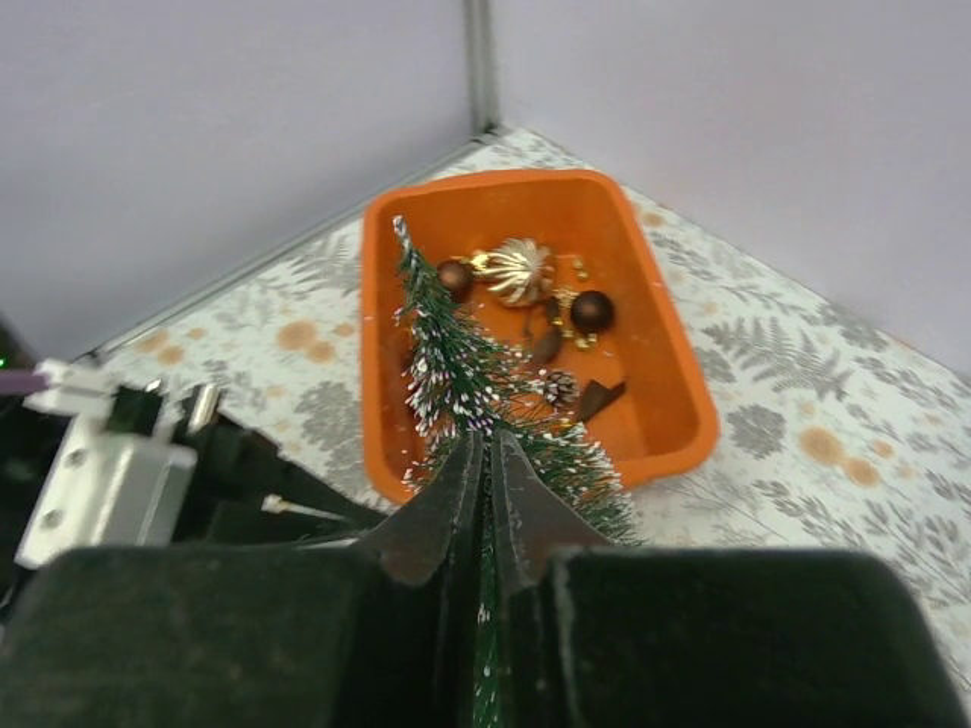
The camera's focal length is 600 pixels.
Estimate the distance between the camera and the dark ball located at (592,310). (Unit: cm) A rough figure will do. Leave out the unit.
62
Measure the width of the dark ball located at (592,310) from the image. (Unit: cm) A rough figure will do. Leave out the unit.
4
